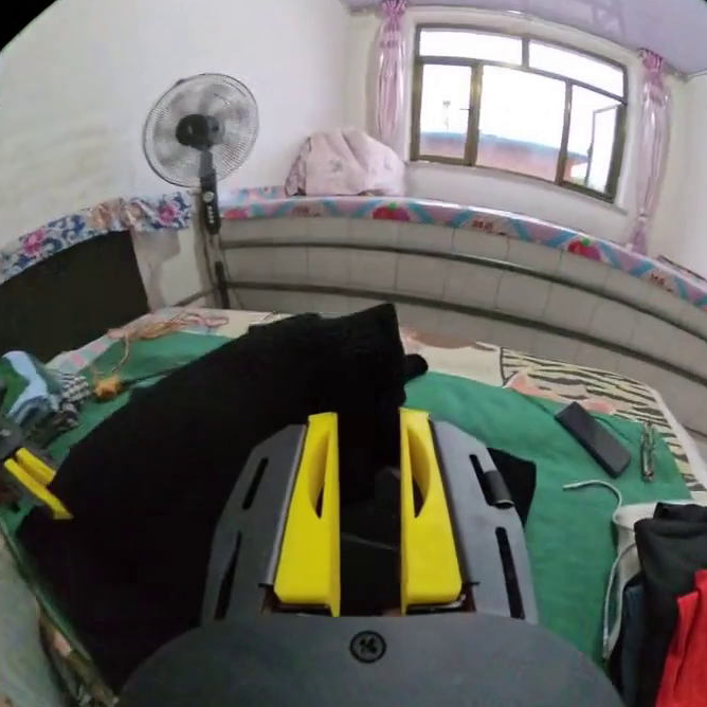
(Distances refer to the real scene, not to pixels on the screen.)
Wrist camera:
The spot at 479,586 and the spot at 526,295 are 1456mm apart.
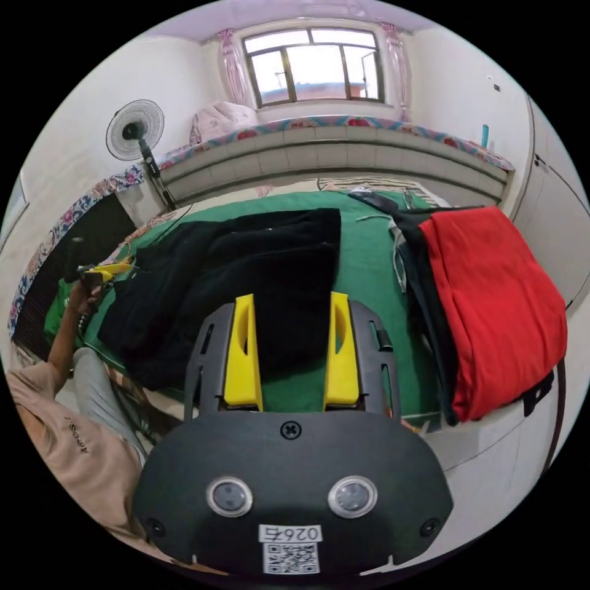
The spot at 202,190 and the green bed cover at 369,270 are 1796mm apart.
